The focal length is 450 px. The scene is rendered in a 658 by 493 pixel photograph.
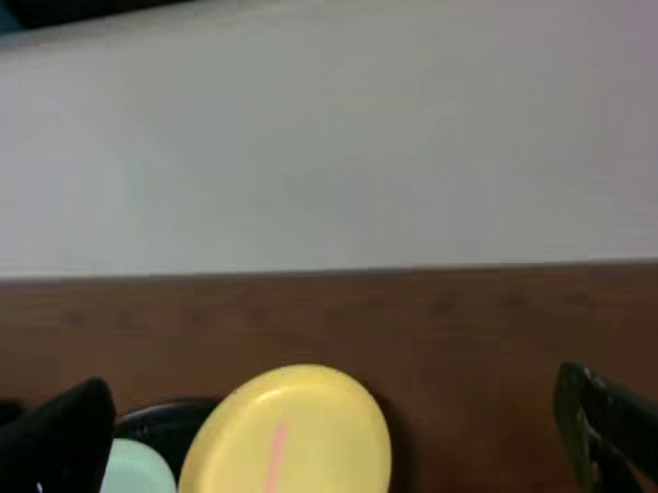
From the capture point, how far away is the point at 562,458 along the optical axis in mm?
380

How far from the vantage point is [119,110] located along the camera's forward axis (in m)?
0.579

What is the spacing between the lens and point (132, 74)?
55.5 cm

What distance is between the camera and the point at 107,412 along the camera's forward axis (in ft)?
0.309

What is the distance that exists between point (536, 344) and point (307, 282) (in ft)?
1.036

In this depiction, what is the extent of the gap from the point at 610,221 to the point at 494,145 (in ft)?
0.611

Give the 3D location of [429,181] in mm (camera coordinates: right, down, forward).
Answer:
(131, -85, 580)

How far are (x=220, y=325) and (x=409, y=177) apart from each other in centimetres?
32.1

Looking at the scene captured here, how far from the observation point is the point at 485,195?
57.9 centimetres

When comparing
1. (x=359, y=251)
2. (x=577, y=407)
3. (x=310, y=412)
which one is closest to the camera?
(x=577, y=407)

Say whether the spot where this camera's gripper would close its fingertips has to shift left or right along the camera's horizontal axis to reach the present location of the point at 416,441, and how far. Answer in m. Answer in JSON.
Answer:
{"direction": "right", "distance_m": 0.082}

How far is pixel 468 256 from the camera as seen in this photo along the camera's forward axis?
2.055ft

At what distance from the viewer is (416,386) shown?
468 mm

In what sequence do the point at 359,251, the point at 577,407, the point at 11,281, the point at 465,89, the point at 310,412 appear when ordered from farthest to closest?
the point at 11,281
the point at 359,251
the point at 465,89
the point at 310,412
the point at 577,407

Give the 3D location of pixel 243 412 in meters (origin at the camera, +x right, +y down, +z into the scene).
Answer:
(-0.083, 0.161, 0.429)

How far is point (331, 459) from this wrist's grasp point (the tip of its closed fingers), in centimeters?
32.3

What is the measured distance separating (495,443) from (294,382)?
0.191 meters

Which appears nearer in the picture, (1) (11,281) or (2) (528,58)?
(2) (528,58)

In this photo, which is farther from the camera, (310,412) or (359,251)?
(359,251)

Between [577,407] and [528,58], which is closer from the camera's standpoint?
[577,407]

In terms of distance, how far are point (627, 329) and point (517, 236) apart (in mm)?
168

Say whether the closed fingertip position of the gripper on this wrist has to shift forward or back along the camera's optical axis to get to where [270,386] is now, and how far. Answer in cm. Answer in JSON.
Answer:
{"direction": "forward", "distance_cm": 34.1}

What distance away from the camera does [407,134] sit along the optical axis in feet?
1.817

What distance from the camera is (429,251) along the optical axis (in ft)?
2.066

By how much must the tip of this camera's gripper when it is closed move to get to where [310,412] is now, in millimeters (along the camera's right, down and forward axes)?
(-15, 121, 321)

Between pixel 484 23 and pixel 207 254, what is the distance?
47.7cm

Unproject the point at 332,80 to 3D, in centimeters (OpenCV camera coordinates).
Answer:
(0.4, -20.0, 53.3)
